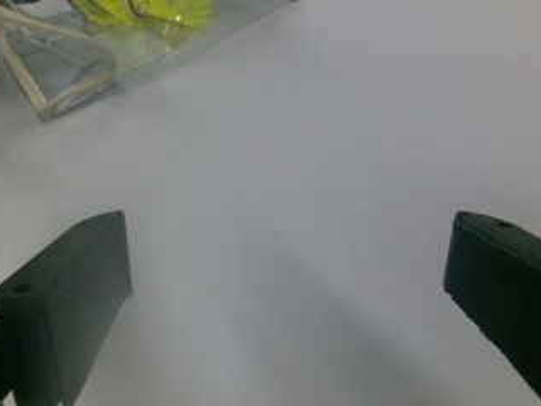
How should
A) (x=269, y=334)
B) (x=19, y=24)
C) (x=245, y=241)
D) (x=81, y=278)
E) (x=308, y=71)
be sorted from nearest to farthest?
(x=81, y=278)
(x=269, y=334)
(x=245, y=241)
(x=19, y=24)
(x=308, y=71)

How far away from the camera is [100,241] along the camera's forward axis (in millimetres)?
79

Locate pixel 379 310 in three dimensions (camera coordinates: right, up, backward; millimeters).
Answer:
(44, -44, -152)

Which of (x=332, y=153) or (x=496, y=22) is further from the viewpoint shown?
(x=496, y=22)

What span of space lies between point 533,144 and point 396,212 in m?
0.085

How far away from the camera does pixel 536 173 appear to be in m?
0.184

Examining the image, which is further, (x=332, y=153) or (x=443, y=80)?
(x=443, y=80)

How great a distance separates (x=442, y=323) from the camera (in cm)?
14.6

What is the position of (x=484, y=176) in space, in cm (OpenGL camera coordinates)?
(10.6, 1.3, -18.7)

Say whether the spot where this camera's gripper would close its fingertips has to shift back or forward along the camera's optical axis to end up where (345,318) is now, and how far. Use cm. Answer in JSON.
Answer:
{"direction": "forward", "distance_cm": 3.9}

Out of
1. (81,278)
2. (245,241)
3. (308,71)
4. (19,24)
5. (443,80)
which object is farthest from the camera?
(308,71)

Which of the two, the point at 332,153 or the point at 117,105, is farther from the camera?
the point at 117,105

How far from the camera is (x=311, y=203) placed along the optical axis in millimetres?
190

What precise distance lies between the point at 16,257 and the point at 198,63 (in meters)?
0.190

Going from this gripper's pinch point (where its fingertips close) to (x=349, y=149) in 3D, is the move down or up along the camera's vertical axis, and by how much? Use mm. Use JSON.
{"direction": "up", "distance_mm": 36}

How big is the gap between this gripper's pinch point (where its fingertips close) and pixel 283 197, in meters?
0.083

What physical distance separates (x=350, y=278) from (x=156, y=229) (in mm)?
102

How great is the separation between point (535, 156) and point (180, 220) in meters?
0.185

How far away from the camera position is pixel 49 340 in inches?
2.30

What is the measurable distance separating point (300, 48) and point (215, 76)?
69mm

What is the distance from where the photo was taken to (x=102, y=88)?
0.913ft

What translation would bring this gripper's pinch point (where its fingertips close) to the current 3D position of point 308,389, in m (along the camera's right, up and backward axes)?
(0.010, -0.062, -0.023)

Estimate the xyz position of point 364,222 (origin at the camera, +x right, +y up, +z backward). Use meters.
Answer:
(0.045, -0.009, -0.179)

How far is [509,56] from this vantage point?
24.3cm

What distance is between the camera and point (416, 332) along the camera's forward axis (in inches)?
5.72

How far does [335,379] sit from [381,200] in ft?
0.290

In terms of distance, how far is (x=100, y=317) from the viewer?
0.250 feet
